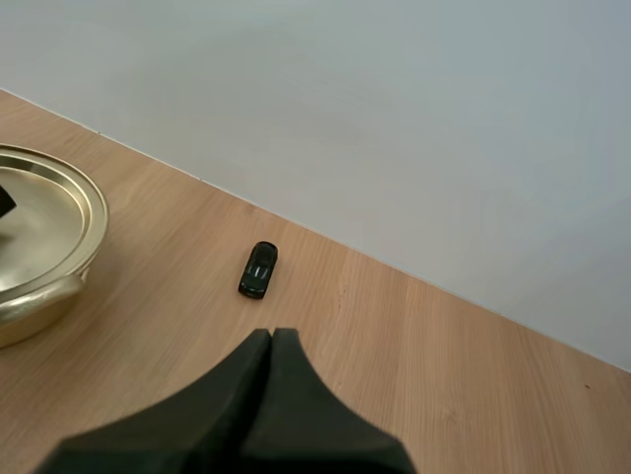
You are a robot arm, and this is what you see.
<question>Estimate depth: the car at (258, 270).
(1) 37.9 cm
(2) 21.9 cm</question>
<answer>(1)</answer>
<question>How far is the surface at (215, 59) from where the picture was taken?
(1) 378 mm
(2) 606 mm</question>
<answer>(1)</answer>
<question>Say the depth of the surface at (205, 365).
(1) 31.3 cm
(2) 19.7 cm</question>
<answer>(1)</answer>
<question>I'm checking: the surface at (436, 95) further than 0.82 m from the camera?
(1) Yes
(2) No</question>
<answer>(2)</answer>
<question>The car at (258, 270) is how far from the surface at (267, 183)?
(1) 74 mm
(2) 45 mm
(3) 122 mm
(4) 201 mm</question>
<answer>(3)</answer>
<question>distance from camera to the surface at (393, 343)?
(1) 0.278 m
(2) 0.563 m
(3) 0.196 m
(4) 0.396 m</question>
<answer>(4)</answer>
